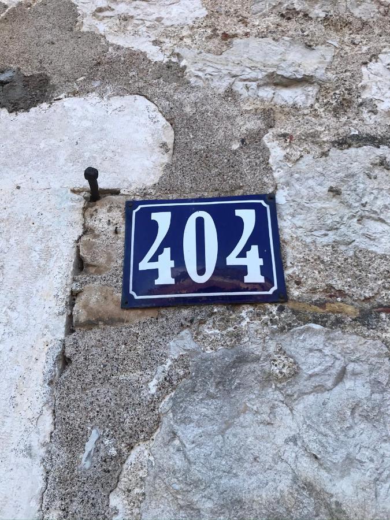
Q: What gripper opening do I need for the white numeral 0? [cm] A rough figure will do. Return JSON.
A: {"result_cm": 4}
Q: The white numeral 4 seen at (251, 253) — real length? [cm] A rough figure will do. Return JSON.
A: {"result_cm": 8}
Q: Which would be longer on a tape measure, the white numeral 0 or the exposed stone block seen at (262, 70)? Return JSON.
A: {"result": "exposed stone block"}
